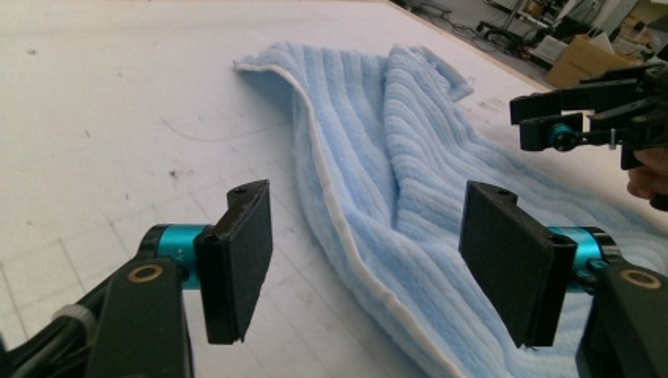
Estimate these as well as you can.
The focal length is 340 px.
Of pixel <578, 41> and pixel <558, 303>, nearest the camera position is pixel <558, 303>.
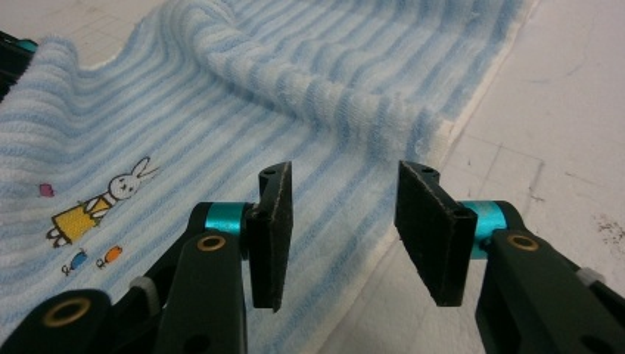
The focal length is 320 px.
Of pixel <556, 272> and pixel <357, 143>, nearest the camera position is pixel <556, 272>.
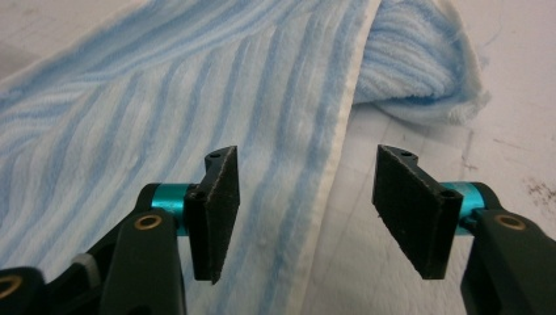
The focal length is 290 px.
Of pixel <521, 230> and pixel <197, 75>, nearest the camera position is pixel <521, 230>.
